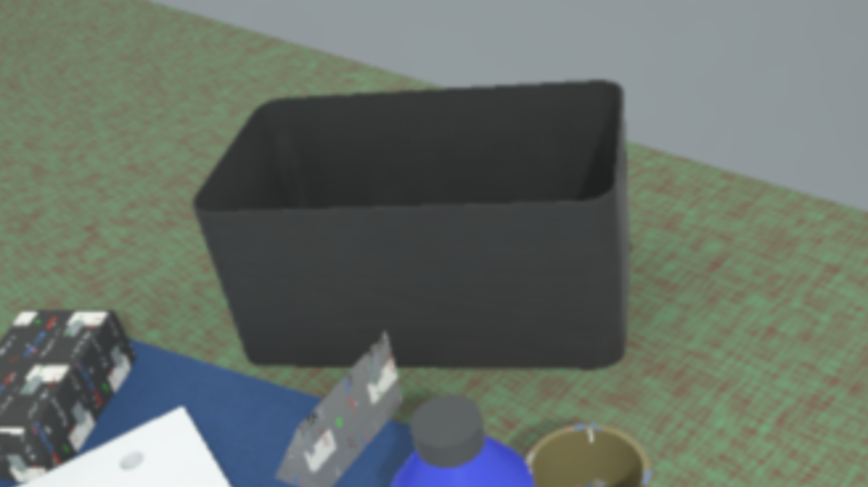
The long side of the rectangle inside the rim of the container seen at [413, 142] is 10.4 inches.
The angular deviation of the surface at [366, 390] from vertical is 0°.
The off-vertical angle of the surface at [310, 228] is 0°.
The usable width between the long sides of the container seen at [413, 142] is 6.0 inches.
